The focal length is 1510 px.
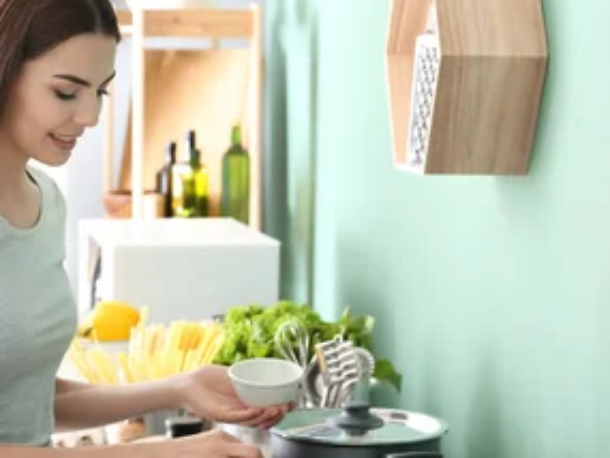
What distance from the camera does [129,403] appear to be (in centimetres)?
202

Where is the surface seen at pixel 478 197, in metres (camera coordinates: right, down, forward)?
(0.25, -0.04, 2.16)

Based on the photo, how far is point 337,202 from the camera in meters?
3.17

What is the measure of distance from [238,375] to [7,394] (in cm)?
36

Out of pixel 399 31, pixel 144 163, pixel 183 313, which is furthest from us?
pixel 144 163

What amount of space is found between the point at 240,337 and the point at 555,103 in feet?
2.68

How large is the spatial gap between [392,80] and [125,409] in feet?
2.02

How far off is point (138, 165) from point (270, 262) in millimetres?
692

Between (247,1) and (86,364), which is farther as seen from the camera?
(247,1)

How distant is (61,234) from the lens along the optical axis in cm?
182

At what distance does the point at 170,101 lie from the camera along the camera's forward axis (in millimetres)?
3927

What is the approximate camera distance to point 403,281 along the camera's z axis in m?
2.61

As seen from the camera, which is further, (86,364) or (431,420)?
(86,364)

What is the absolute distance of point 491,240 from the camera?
2.10m

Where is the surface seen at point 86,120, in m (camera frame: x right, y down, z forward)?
(-0.25, -0.12, 1.72)

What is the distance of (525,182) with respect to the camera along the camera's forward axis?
1.95 metres

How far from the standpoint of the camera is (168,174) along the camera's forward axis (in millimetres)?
3721

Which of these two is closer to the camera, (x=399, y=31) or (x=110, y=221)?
(x=399, y=31)

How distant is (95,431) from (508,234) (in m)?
0.79

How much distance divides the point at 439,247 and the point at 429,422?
1.80ft

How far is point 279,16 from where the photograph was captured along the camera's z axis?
3896 millimetres

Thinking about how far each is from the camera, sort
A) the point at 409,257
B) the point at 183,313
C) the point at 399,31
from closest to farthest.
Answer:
the point at 399,31 < the point at 409,257 < the point at 183,313

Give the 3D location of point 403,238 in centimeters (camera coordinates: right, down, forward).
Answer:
(17, 2, 261)
